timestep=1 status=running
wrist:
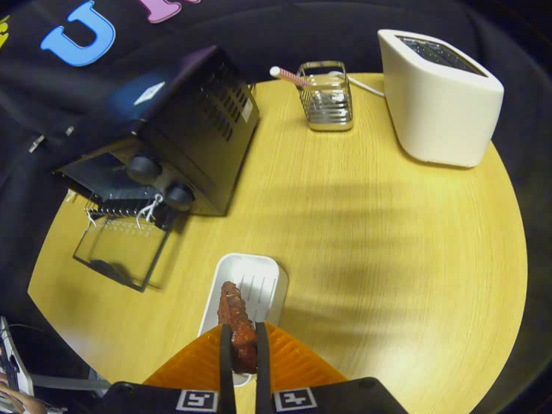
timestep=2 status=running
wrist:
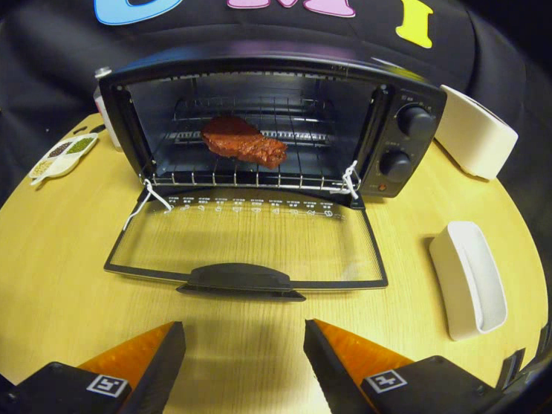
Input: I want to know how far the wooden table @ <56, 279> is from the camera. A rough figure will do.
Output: 0.20 metres
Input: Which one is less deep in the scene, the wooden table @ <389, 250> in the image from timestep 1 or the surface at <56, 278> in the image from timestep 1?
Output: the wooden table @ <389, 250> in the image from timestep 1
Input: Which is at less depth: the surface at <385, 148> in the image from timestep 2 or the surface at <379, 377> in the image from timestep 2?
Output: the surface at <379, 377> in the image from timestep 2
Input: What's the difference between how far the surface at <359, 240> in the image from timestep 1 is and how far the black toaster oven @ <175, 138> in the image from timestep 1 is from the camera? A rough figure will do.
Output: 0.04 metres
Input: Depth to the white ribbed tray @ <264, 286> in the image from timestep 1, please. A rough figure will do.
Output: 0.25 metres
